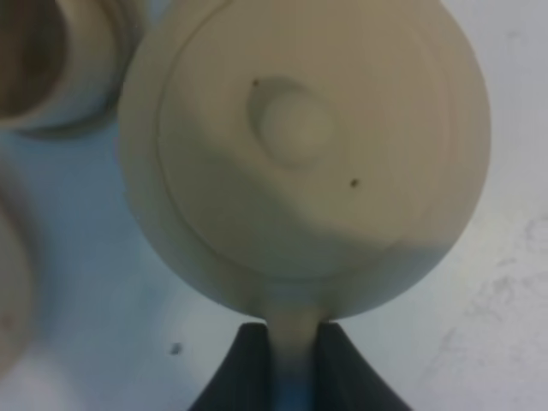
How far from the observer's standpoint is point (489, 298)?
237 mm

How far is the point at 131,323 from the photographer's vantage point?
24.2 cm

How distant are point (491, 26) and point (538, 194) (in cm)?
7.3

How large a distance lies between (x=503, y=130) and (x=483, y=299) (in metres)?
0.076

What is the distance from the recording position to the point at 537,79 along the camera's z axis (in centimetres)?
21.2

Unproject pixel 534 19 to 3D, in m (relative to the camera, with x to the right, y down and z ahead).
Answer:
(0.103, -0.072, 0.206)

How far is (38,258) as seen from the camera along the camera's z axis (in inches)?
9.30

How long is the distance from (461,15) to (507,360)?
15.5cm

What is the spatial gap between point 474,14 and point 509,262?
10.7 cm

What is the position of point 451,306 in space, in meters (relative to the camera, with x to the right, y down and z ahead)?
(0.081, 0.048, 0.239)

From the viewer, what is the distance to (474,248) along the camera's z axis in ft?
0.762

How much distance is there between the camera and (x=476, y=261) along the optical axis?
234 mm

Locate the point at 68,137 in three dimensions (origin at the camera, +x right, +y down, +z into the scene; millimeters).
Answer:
(-87, -28, 223)

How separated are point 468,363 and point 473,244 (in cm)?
5.8

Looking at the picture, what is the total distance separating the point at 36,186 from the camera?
0.230 metres

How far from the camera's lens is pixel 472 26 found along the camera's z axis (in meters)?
0.210

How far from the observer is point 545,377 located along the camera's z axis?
0.243 metres

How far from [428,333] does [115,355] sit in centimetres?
14.7
